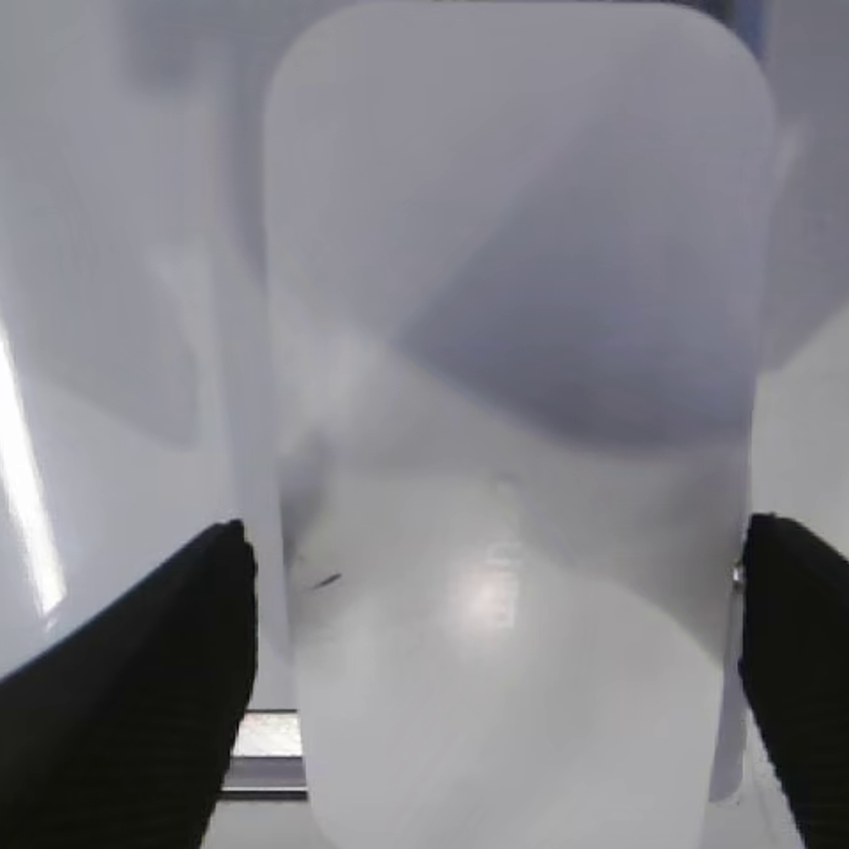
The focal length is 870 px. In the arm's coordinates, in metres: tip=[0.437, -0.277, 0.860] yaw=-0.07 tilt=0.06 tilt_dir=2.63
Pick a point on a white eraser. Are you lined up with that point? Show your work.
White eraser: at (519, 443)
Spot straight below the gripper: (494, 574)
Error right in the picture ~ 0.004 m
Error up in the picture ~ 0.021 m
Picture right, in the arm's axes = (cos(yaw), sin(yaw)) = (cos(-0.07), sin(-0.07)) = (0.998, -0.070)
Picture up, in the arm's axes = (-sin(yaw), cos(yaw)) = (0.070, 0.998)
Move = error right * picture right + error up * picture up = 0.004 * (0.998, -0.070) + 0.021 * (0.070, 0.998) = (0.005, 0.021) m
Goal = tip + move = (0.437, -0.277) + (0.005, 0.021) = (0.442, -0.256) m
Distance to move = sqrt(0.005**2 + 0.021**2) = 0.022 m
Lined up (within 0.02 m)? 0.022 >= 0.02, so no
